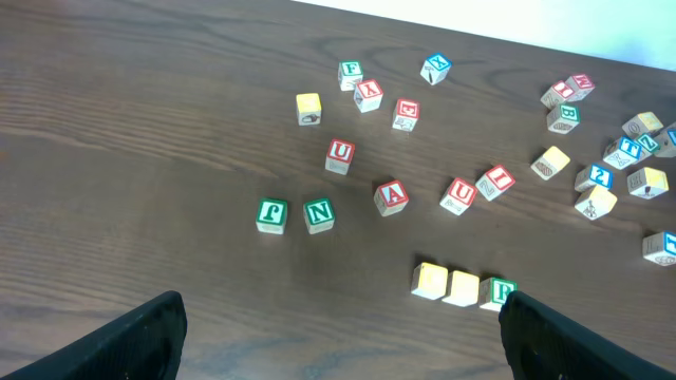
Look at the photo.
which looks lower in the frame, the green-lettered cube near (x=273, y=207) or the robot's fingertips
the robot's fingertips
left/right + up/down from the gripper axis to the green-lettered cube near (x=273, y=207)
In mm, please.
76 mm left / 116 mm down
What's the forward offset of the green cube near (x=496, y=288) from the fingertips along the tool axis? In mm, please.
218 mm
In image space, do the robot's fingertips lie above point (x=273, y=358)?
yes
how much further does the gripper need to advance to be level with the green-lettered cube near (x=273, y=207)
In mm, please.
269 mm
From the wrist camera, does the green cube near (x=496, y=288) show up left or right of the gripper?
right
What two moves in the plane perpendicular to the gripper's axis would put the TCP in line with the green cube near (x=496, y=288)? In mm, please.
172 mm right / 189 mm down
